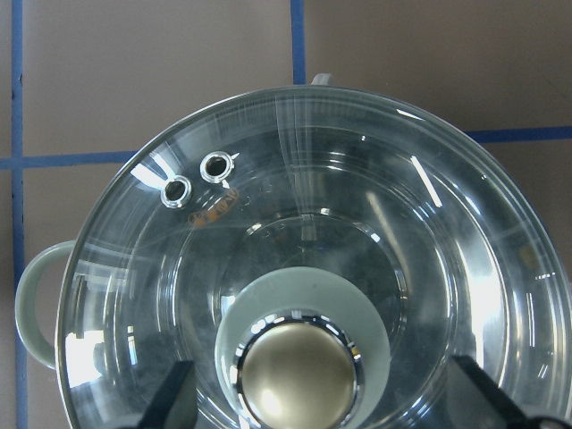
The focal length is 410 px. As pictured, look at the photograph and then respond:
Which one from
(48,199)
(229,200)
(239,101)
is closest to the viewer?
(239,101)

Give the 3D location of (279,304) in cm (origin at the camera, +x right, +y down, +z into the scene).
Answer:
(-0.4, 3.4, 15.1)

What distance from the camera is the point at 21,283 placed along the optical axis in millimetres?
217

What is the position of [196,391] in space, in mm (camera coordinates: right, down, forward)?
(-28, 53, 122)

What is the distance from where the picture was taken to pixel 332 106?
202mm

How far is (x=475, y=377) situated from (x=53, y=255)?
20.9cm

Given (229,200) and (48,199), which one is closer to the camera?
(229,200)

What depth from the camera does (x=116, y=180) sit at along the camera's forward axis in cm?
20.2

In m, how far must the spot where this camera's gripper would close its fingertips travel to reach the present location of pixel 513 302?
0.10

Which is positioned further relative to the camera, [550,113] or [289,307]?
[550,113]

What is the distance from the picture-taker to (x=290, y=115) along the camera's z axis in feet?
0.68

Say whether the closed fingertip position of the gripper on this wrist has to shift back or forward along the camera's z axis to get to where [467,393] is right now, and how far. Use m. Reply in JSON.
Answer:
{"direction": "back", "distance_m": 0.038}

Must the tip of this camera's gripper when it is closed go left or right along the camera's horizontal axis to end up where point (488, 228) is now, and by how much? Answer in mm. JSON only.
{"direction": "right", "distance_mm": 83}

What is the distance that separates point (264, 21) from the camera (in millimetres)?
338

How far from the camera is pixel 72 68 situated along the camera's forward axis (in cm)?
34.9

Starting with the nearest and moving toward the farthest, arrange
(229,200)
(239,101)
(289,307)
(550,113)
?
(289,307) < (239,101) < (229,200) < (550,113)

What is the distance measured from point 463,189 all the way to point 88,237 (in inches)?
7.23

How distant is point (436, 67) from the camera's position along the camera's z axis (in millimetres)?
326

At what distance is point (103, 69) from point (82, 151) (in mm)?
71

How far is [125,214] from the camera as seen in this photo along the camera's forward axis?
208mm

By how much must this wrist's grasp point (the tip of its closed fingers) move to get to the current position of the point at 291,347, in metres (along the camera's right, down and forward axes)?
(-0.011, -0.016, -0.025)

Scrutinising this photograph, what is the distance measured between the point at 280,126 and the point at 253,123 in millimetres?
14

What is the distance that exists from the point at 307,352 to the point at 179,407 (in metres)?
0.04

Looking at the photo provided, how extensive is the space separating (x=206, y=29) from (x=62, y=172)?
16.9cm

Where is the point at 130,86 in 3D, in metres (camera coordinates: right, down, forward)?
(-0.135, -0.105, 0.344)

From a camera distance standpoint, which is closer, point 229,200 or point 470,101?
point 229,200

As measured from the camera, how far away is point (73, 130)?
1.136 ft
